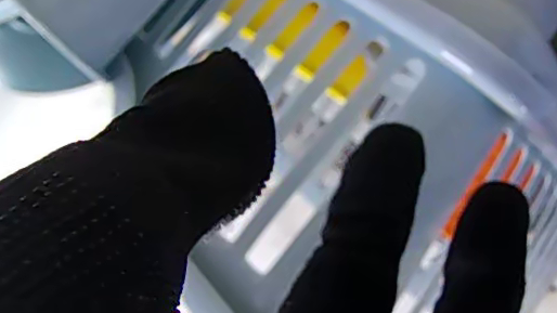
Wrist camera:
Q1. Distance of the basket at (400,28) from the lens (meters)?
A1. 0.217 meters.

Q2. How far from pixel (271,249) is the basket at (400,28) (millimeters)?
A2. 96 millimeters.

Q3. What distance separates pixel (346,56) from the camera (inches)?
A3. 9.4 inches.

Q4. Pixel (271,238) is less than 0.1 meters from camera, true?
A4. No.

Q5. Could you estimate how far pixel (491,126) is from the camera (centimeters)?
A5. 21.8 centimeters.

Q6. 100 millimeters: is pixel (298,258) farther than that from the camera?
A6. Yes.

